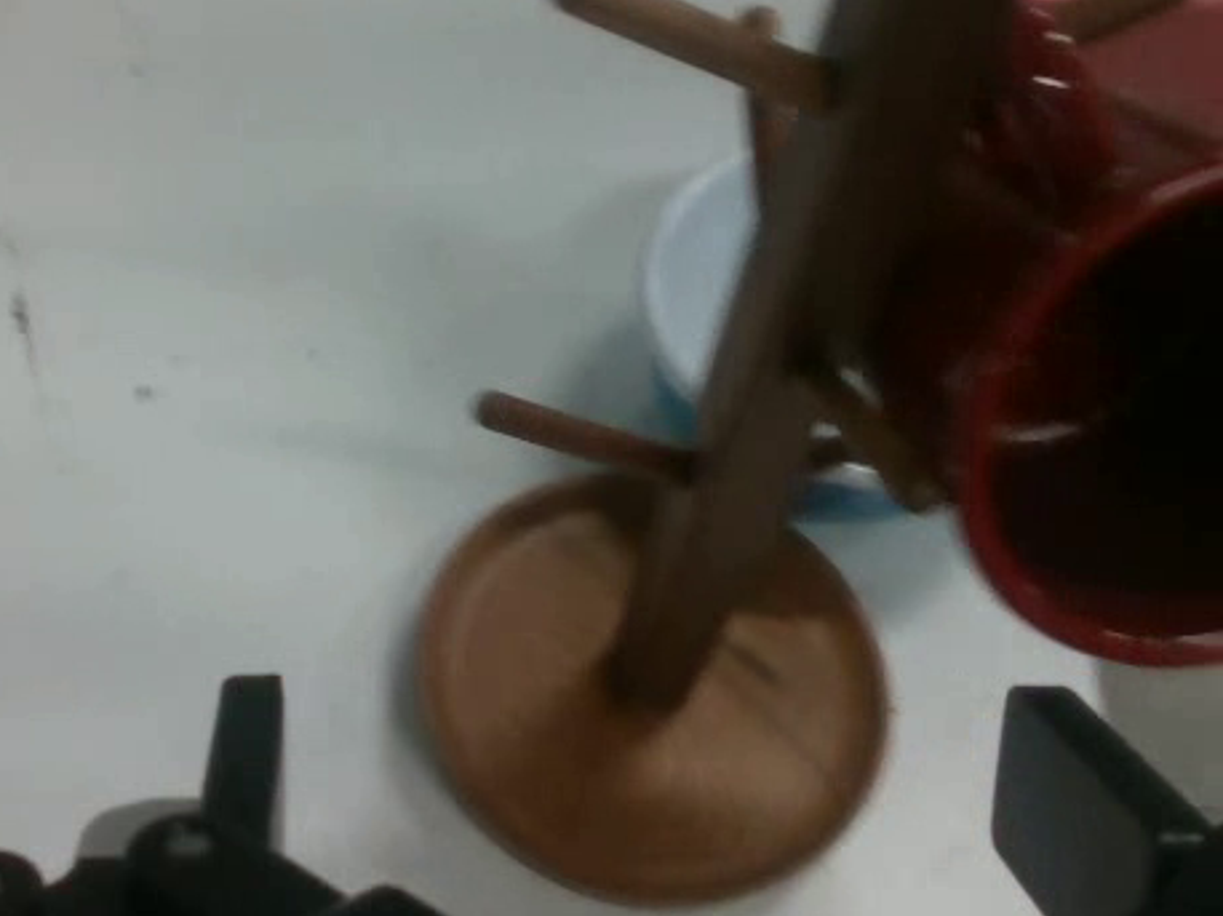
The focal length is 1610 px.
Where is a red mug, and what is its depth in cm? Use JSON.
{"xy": [1050, 474], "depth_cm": 36.8}
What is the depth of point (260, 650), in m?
0.519
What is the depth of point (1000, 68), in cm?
28.1
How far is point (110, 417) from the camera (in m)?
0.570
